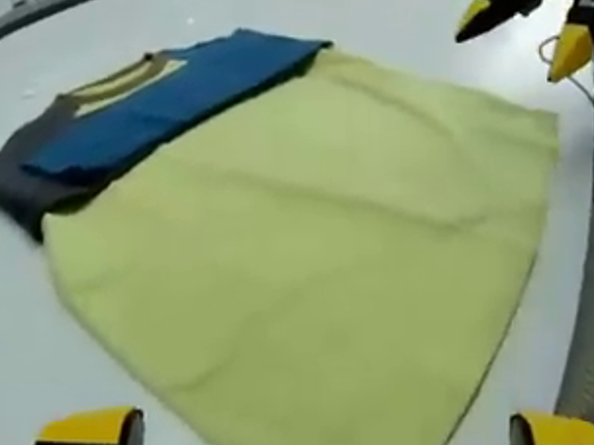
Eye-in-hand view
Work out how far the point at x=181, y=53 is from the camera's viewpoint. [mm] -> About 440 mm.
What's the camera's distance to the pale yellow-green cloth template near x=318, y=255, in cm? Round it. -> About 21 cm.
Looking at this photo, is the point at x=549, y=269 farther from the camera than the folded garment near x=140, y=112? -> No.
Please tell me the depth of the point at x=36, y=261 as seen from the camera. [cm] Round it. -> About 21 cm.
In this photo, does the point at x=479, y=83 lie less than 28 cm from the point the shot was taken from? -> No.
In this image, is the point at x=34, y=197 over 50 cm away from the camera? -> No.
